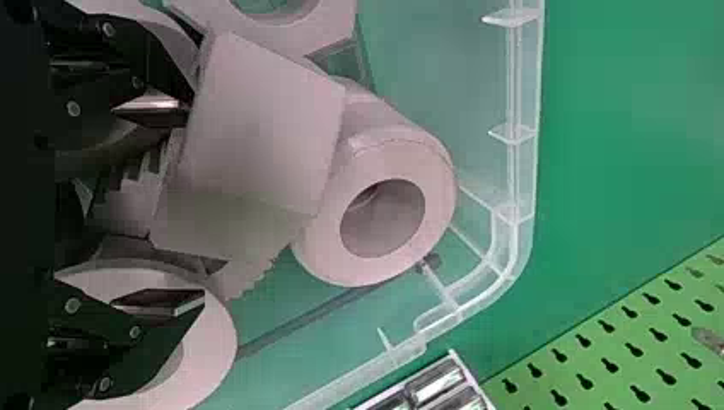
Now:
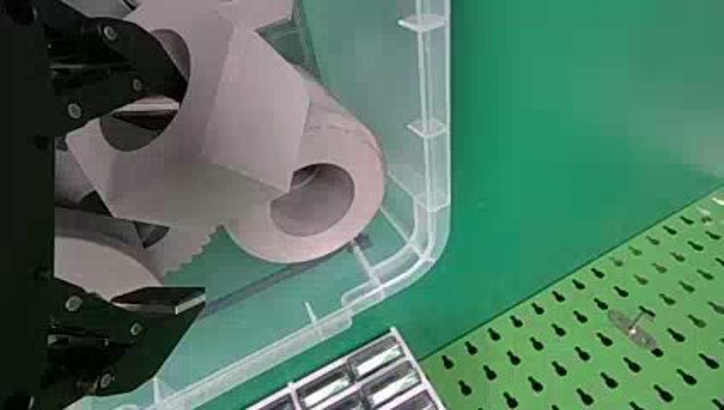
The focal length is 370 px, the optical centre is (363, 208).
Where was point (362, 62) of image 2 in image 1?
[431, 69]
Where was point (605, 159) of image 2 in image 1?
[676, 160]
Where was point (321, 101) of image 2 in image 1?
[384, 116]
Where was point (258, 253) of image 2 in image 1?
[325, 277]
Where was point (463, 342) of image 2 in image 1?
[525, 364]
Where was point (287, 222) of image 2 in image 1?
[355, 244]
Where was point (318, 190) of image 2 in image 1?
[386, 208]
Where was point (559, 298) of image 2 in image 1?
[630, 313]
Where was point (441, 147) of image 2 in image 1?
[527, 154]
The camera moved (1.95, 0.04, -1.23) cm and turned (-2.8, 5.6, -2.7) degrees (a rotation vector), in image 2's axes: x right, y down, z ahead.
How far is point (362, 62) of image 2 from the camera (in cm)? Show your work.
Match in image 1: (431, 69)
Lens distortion: small
With the camera's turn undone = (431, 69) rotated by (2.8, -5.6, 2.7) degrees = (402, 53)
Disparity in x = 402 - 362 = 40 px
Pixels from centre = 402 - 363 = 39 px
Depth = (focal length · move right - pixels from centre · move ahead) / disparity = (370 · 1.95 - 39 · (-1.23)) / 40 = (721.5 - (-47.97)) / 40 = 769.47 / 40 = 19.2 cm
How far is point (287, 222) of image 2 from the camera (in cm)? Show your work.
Match in image 1: (355, 244)
Lens distortion: small
With the camera's turn undone = (355, 244) rotated by (2.8, -5.6, 2.7) degrees = (317, 225)
Disparity in x = 317 - 287 = 30 px
Pixels from centre = 317 - 363 = -46 px
Depth = (focal length · move right - pixels from centre · move ahead) / disparity = (370 · 1.95 - (-46) · (-1.23)) / 30 = (721.5 - 56.58) / 30 = 664.92 / 30 = 22.2 cm
